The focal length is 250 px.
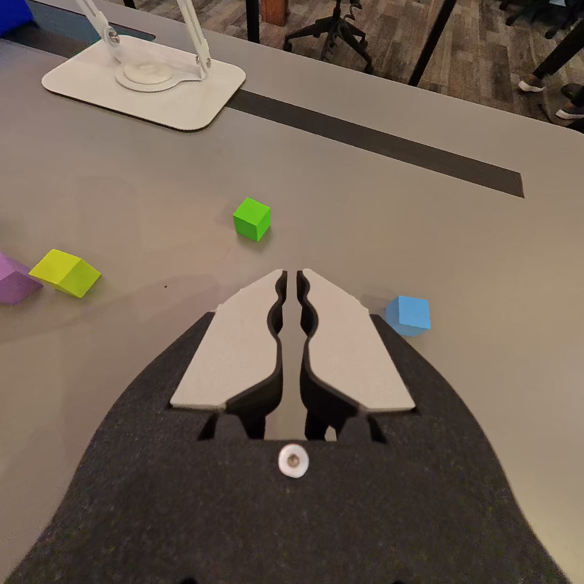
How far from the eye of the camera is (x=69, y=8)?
1.333ft

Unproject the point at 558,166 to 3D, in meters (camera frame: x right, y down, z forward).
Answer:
(0.364, -0.172, 0.334)

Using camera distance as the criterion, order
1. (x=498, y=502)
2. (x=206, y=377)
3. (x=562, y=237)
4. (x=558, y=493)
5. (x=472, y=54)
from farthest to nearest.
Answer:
(x=472, y=54), (x=562, y=237), (x=558, y=493), (x=206, y=377), (x=498, y=502)

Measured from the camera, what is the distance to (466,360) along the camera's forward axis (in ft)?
0.68

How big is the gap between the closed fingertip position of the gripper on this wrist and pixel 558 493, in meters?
0.24

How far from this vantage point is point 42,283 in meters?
0.21

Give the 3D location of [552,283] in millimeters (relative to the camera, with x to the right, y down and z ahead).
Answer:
(266, -9, 250)

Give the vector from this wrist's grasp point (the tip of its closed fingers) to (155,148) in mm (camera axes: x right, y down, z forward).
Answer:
(-159, -156, 143)

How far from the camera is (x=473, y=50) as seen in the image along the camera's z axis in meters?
2.16

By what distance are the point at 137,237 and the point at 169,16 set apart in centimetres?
282.8

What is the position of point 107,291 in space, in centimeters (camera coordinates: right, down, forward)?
(-15.7, 0.0, 20.8)

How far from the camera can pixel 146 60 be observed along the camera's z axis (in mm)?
336

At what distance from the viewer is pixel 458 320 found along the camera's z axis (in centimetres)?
22.4

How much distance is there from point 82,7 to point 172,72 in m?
0.11

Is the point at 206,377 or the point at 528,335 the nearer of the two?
the point at 206,377

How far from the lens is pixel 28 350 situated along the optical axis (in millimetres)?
184

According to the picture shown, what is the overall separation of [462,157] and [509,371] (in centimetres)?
27.7

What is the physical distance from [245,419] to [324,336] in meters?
0.04

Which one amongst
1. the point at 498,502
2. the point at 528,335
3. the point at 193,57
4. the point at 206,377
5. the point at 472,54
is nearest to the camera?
the point at 498,502

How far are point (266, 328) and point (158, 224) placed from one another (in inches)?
8.40

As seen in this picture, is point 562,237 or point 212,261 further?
point 562,237

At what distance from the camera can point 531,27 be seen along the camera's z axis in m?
2.48

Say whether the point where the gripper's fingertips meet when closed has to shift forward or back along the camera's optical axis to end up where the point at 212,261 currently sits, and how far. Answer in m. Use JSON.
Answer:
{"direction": "forward", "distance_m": 0.087}

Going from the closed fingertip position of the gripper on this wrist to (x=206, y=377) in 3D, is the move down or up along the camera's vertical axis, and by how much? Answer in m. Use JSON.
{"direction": "down", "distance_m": 0.035}

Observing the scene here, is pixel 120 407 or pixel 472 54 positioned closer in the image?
pixel 120 407

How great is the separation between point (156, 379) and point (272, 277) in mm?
63

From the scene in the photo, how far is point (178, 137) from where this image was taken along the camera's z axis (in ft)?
0.97
